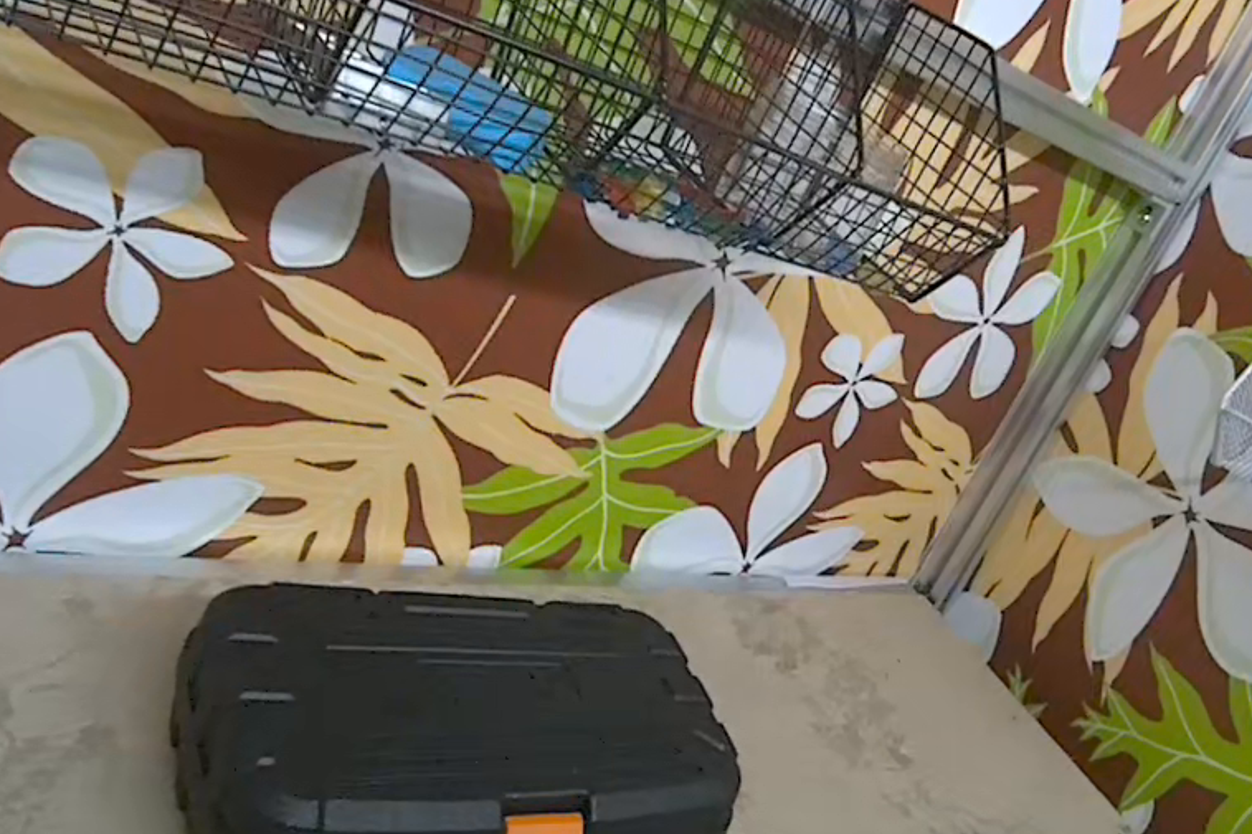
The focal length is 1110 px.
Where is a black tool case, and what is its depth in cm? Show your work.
Pixel: (388, 725)
Endpoints: (175, 758), (735, 758)
Size in pixels = 735 - 175 = 560 px
Real size ~ 23.4 cm
Depth = focal length * real size / size in pixels = 1110 * 23.4 / 560 = 46.4 cm
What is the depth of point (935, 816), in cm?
67.3
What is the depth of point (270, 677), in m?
0.430
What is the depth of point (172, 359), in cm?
53.8
